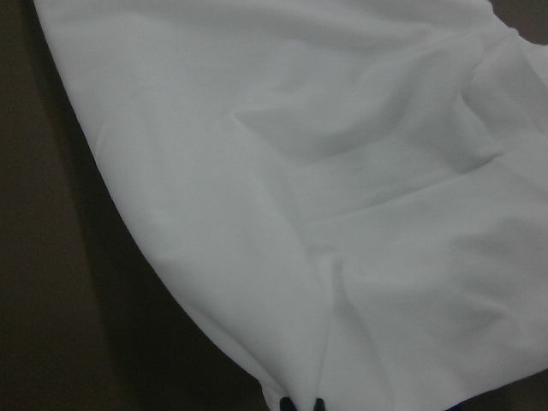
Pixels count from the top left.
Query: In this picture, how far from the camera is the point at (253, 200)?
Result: 20.2 cm
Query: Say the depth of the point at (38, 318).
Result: 20.1 cm
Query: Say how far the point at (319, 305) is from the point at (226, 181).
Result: 7.7 cm
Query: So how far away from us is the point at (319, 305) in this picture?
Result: 18.5 cm
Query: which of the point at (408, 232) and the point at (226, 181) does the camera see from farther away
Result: the point at (408, 232)
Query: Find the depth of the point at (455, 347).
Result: 20.9 cm
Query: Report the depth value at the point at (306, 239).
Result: 21.0 cm
